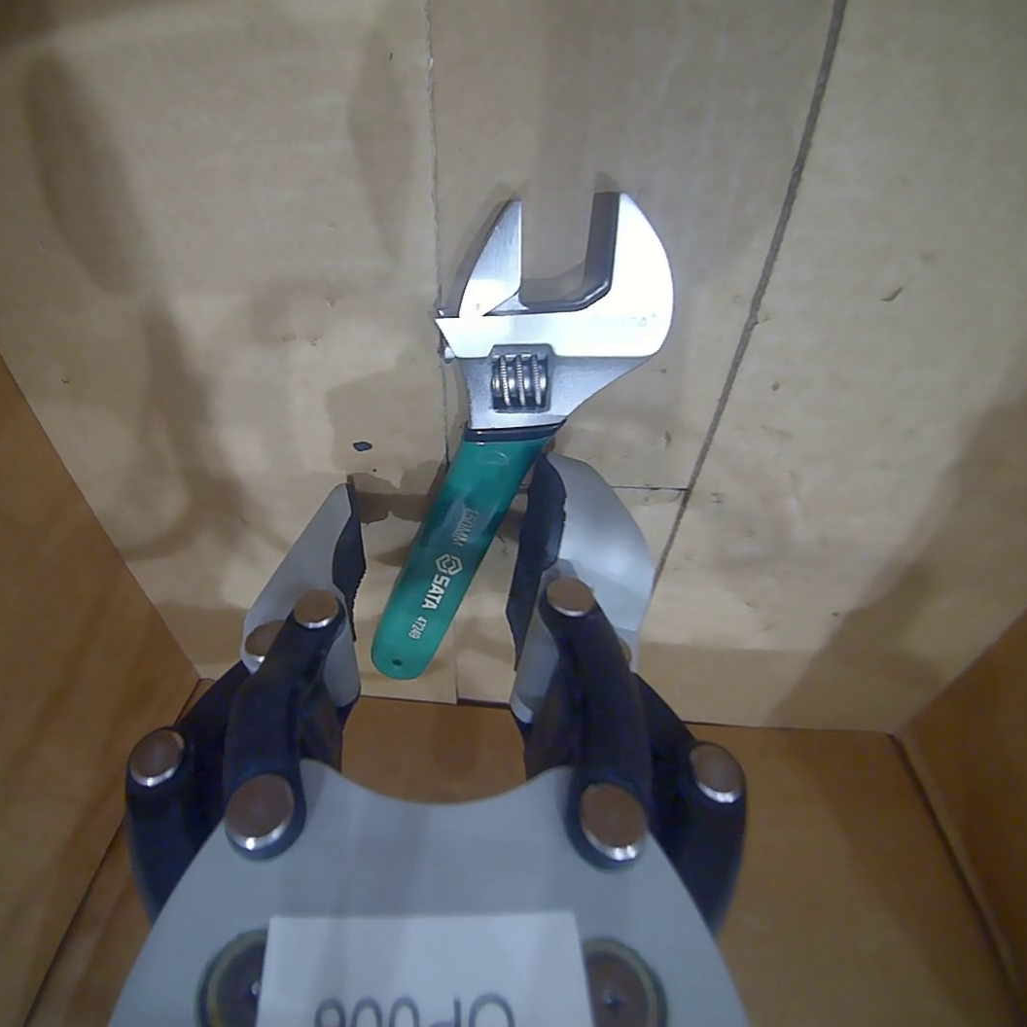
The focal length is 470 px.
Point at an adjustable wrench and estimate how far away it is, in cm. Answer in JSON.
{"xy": [544, 361], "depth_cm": 9.2}
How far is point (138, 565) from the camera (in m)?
0.160
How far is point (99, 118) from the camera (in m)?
0.081
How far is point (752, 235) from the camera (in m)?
0.079
